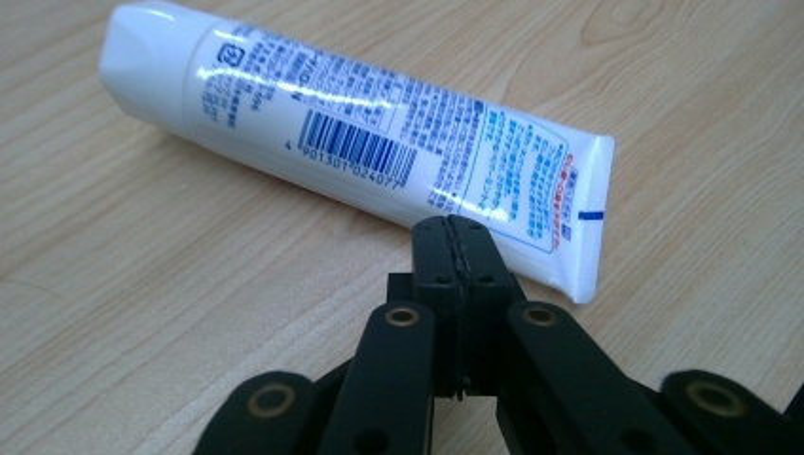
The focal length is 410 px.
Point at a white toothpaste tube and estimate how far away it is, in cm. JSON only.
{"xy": [412, 150], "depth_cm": 11.6}
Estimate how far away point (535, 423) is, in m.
0.066
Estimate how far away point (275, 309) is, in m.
0.124
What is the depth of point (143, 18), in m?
0.110
